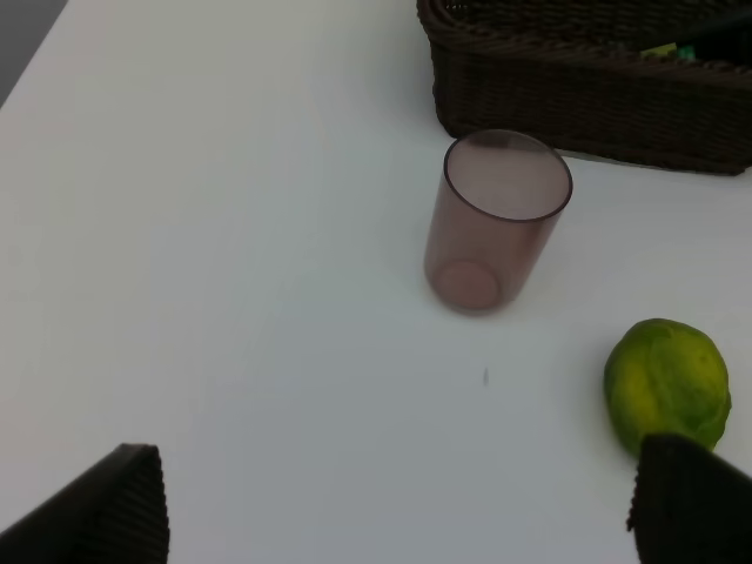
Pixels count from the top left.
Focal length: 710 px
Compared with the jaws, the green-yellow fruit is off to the right.
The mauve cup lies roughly 24.5 cm from the fingertips.
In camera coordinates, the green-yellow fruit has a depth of 36.0 cm.
